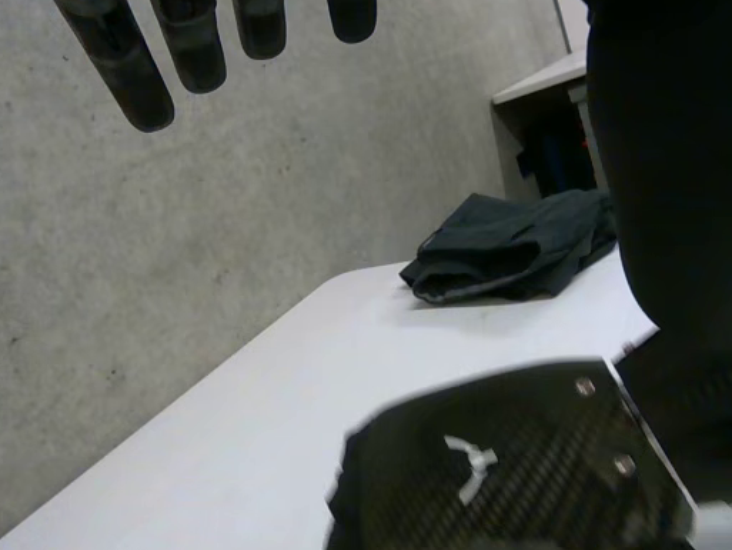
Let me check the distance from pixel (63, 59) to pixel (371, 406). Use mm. 560 millimetres
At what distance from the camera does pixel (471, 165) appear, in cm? 156.3 centimetres
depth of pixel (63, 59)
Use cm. 67.5 centimetres
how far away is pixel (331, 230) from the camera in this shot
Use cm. 104.4 centimetres
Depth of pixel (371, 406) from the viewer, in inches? 20.6 inches
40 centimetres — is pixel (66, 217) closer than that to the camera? no
